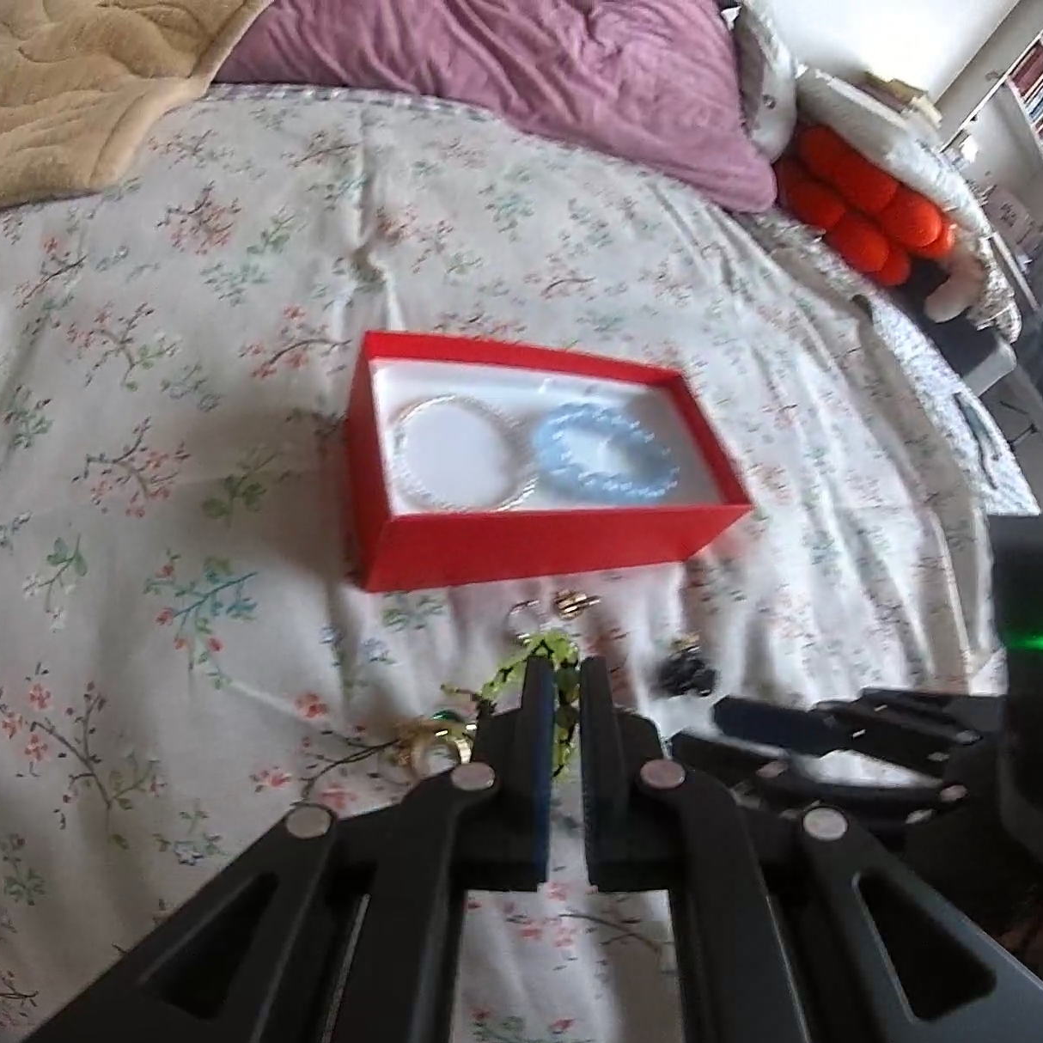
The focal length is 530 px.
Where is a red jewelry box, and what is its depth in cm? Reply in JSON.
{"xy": [424, 548], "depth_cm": 18.4}
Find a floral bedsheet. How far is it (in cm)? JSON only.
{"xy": [143, 653], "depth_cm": 14.5}
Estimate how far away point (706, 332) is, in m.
0.415
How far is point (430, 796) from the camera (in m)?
0.073
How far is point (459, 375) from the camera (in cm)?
22.7
